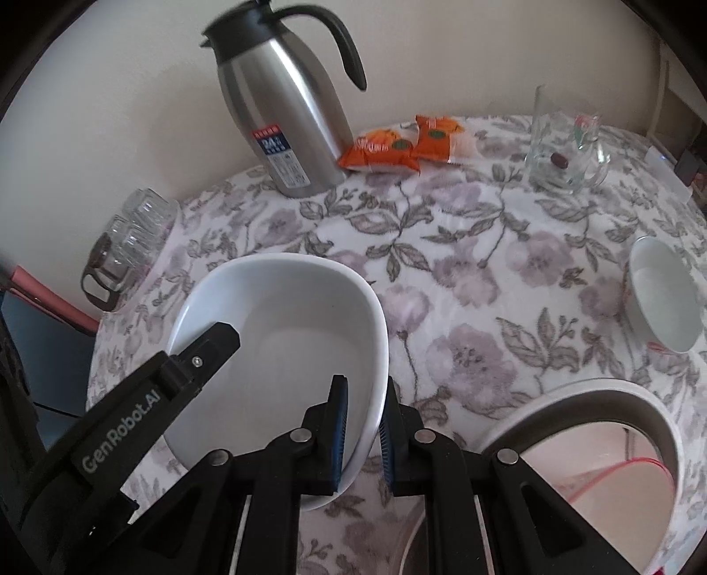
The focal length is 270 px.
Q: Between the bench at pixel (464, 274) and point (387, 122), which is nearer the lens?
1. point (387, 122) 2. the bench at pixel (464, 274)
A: 2
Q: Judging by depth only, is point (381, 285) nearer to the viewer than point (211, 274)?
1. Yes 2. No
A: 2
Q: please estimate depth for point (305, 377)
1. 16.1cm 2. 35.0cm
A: 1
